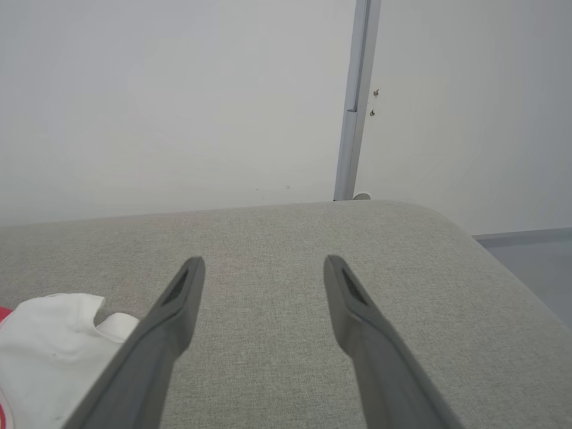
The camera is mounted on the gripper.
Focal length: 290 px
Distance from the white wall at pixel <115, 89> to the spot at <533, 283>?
About 104.5 cm.
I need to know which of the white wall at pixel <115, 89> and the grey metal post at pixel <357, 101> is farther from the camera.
The grey metal post.
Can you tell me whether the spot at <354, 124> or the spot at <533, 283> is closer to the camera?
The spot at <354, 124>.
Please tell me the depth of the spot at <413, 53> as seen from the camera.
About 57.1 cm.
